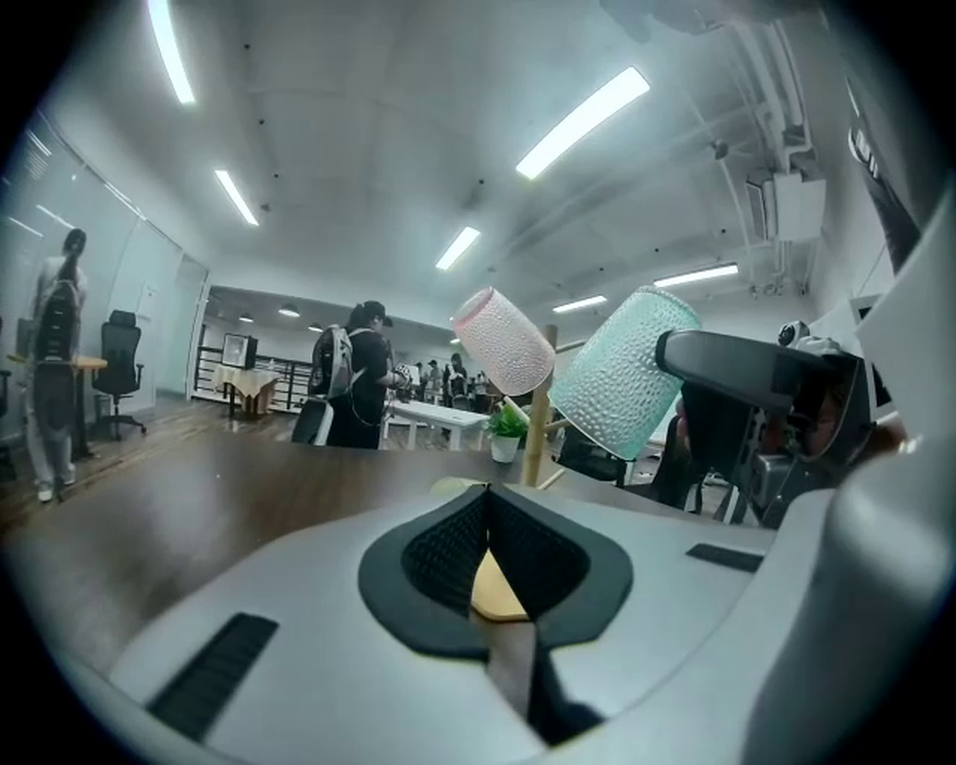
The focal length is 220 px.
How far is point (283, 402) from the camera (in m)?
3.553
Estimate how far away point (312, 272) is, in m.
3.498
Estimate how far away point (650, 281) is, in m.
3.681
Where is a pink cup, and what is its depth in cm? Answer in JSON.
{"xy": [502, 339], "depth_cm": 20.1}
